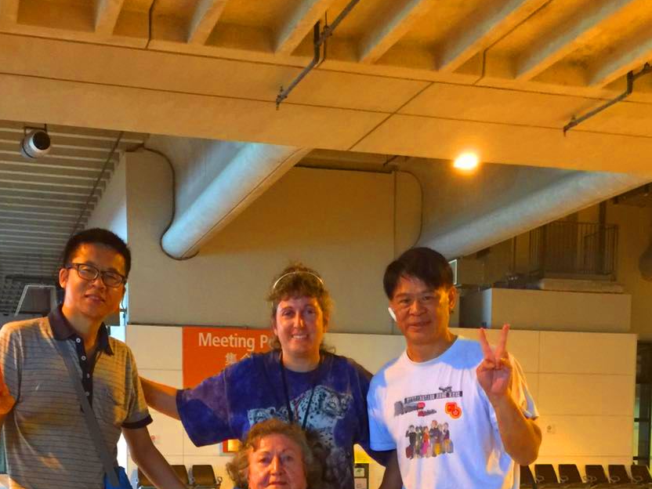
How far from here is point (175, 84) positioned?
17.4 feet

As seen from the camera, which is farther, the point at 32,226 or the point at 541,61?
the point at 32,226

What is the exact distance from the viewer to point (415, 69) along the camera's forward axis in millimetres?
5422

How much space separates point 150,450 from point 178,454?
977 centimetres

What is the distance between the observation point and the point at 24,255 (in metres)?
16.4

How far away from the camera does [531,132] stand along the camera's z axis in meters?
6.33

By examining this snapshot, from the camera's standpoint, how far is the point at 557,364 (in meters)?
13.8

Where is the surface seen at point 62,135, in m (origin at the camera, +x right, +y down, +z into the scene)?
(-3.32, -1.37, 10.11)

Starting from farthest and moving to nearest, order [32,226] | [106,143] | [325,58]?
[32,226] → [106,143] → [325,58]

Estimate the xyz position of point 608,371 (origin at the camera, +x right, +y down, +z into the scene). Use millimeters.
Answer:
(4806, 2175, 14080)

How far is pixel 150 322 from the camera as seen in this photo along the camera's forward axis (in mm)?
12047

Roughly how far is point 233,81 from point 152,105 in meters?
0.61

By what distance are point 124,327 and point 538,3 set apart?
8.77 m

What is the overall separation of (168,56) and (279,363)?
10.5 ft

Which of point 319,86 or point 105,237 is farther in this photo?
point 319,86

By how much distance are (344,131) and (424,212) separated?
25.2 ft

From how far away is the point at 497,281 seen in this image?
14.6 m

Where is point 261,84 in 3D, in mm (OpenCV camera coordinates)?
(-431, -1065, 5408)

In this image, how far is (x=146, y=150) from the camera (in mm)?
11427

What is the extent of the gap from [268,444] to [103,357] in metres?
0.51

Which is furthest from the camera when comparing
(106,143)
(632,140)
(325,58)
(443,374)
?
(106,143)

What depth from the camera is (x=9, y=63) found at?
4.91m

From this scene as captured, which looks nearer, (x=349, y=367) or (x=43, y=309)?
(x=349, y=367)
